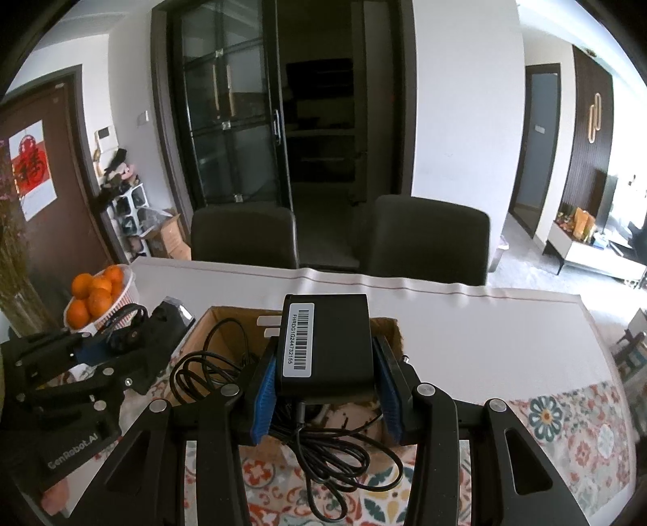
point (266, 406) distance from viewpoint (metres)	0.08
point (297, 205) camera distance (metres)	2.68
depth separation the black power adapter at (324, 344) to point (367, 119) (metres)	1.11
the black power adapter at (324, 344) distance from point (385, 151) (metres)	1.46
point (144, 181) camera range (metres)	1.43
